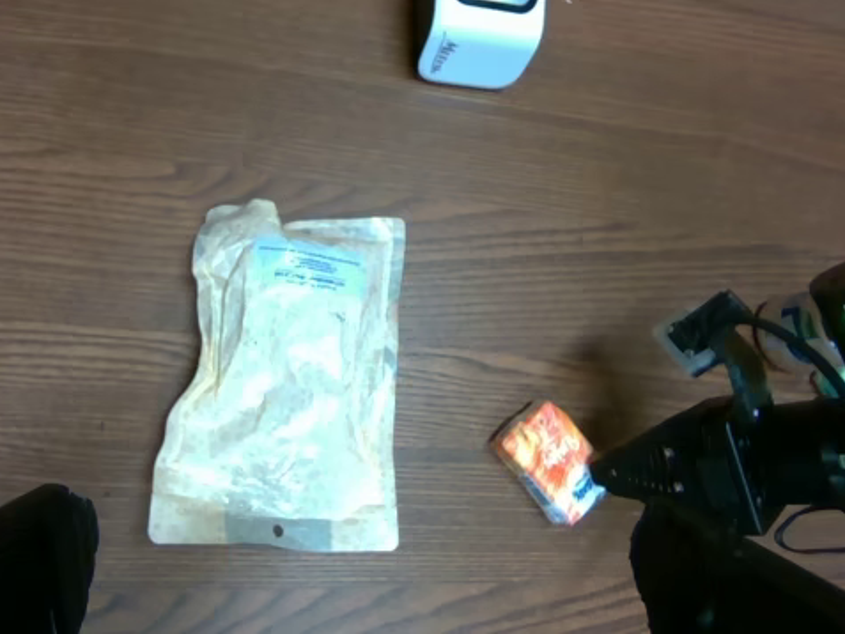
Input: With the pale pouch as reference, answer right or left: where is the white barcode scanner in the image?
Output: right
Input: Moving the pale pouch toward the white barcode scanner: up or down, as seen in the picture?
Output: up
